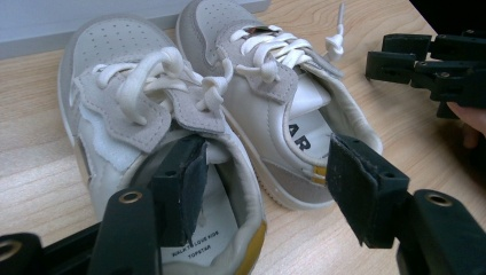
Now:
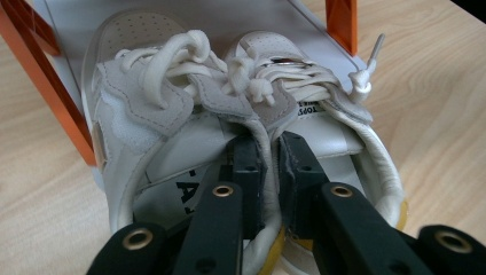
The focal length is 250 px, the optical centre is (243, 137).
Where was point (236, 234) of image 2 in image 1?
on the gripper
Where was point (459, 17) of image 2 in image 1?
out of view
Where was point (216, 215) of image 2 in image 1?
on the gripper
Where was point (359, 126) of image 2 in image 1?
moved
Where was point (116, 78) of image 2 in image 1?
moved
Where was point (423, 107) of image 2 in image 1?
[321, 37]
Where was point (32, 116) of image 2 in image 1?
out of view
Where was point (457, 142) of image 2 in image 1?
[342, 71]
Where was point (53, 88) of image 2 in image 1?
out of view
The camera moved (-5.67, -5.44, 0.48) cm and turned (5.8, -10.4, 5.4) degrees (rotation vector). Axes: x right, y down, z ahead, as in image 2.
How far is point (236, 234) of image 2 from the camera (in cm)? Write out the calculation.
In image 1: it moves with the camera, so can't triangulate
Estimated depth ≈ 5.3 cm
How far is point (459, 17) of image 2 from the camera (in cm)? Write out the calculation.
In image 1: out of view, so can't triangulate
Estimated depth ≈ 30.9 cm
